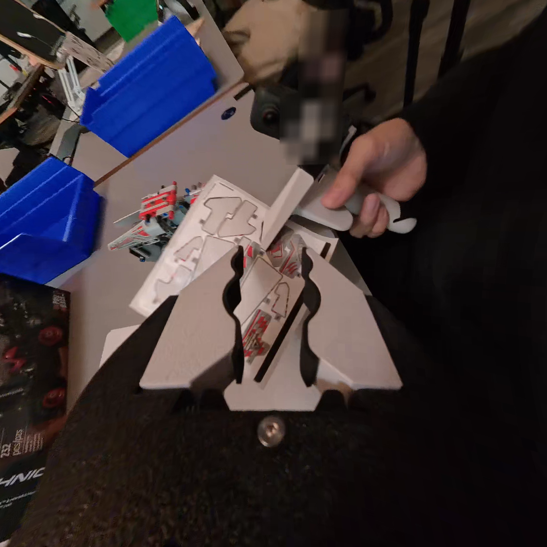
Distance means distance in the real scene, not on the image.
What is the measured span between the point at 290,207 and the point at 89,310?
15.90 inches

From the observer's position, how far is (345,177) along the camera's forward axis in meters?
0.174

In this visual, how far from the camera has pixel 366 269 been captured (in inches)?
9.70

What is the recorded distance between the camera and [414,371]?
66 mm

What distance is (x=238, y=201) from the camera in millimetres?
173

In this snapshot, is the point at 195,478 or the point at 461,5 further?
the point at 461,5

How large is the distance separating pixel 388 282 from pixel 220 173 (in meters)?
0.318

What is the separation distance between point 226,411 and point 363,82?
6.299 ft

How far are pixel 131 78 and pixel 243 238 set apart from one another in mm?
708

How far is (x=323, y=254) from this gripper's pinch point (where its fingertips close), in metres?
0.041

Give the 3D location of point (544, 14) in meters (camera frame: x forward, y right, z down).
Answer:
(0.169, 0.199, -0.190)

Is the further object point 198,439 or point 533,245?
point 533,245

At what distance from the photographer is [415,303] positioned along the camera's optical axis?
0.210 m

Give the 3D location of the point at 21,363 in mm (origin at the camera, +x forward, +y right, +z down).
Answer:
(305, -335, 119)

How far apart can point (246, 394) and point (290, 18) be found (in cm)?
110.9

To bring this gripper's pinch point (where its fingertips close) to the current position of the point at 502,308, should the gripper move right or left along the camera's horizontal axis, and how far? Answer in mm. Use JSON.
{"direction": "right", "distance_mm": 157}

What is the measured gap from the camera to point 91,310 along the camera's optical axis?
0.384 m

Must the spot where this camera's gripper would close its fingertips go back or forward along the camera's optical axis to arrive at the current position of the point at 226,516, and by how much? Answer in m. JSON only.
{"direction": "back", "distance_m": 0.114}

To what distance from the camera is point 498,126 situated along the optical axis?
7.15 inches

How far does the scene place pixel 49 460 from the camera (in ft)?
0.901

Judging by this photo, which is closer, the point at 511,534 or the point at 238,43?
the point at 511,534

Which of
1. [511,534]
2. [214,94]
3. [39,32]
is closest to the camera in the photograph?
[511,534]

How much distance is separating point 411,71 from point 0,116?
127.84 inches

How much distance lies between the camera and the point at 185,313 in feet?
0.281

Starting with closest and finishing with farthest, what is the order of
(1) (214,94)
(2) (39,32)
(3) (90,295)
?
(3) (90,295)
(1) (214,94)
(2) (39,32)

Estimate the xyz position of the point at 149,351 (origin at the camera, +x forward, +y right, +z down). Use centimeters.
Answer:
(7.1, -3.9, 2.4)

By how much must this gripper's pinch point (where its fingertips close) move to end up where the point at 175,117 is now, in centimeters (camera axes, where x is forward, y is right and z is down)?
(37.5, -22.6, -34.4)
